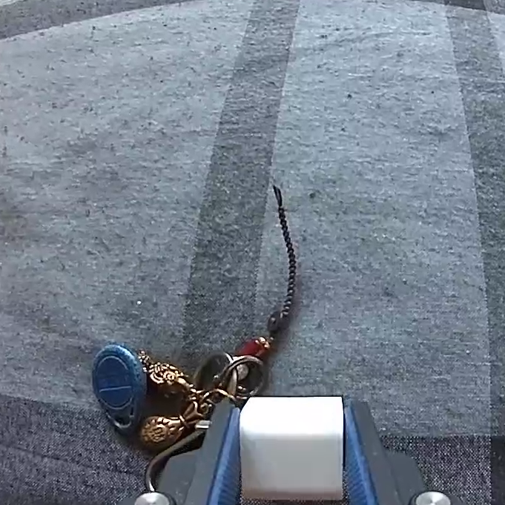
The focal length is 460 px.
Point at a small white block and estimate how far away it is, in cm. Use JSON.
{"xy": [292, 445], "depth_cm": 12.2}
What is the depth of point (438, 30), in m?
0.220
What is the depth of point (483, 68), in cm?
20.8
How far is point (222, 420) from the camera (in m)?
0.113
